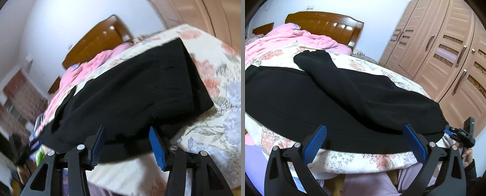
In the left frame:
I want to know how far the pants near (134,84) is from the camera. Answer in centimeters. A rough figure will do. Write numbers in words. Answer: Eighteen centimetres
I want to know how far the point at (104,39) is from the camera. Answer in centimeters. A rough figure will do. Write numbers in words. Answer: One hundred sixty-three centimetres
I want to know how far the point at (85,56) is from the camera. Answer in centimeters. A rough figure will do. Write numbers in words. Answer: One hundred ninety-three centimetres
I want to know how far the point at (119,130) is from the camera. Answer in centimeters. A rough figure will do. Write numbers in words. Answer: Fifteen centimetres
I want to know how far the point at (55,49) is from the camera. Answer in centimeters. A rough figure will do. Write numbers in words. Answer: Two hundred eleven centimetres
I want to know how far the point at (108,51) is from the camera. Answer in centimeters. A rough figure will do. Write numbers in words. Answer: One hundred forty-six centimetres
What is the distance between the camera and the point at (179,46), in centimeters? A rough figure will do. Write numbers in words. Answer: Fifteen centimetres
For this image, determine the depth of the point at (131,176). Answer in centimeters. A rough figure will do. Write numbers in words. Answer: Eleven centimetres
